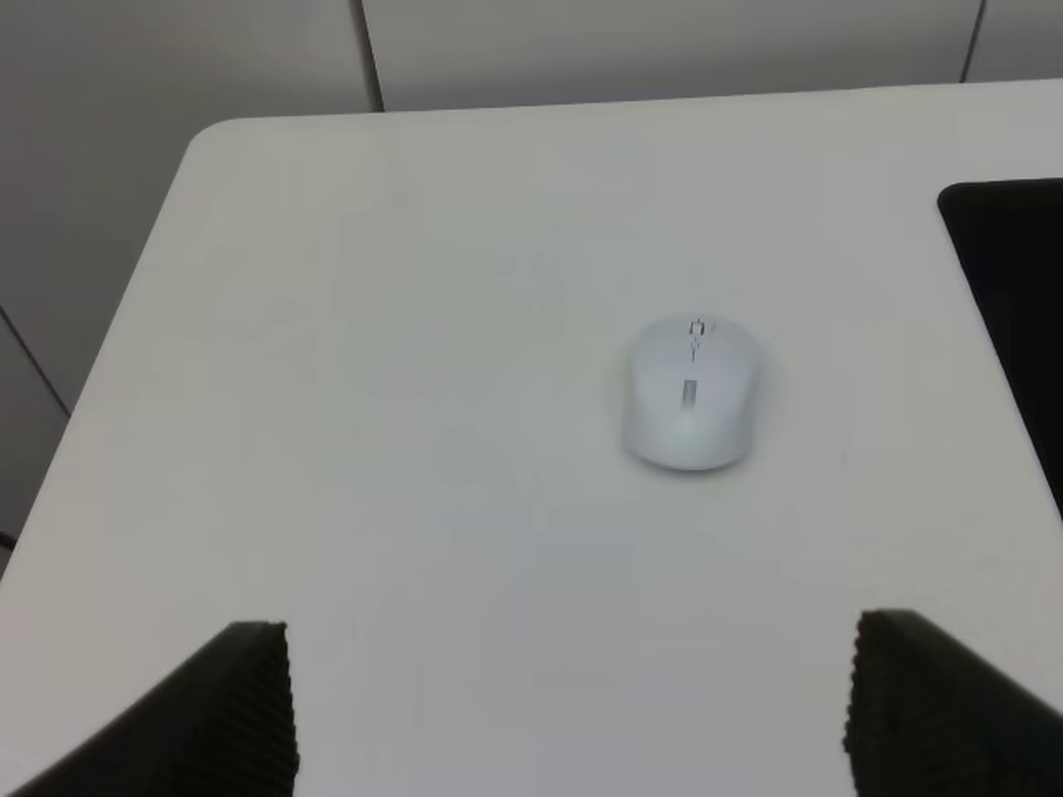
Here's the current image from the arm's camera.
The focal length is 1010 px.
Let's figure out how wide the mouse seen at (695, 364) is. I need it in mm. Roughly 57 mm
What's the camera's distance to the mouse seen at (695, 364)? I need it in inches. Roughly 19.2 in
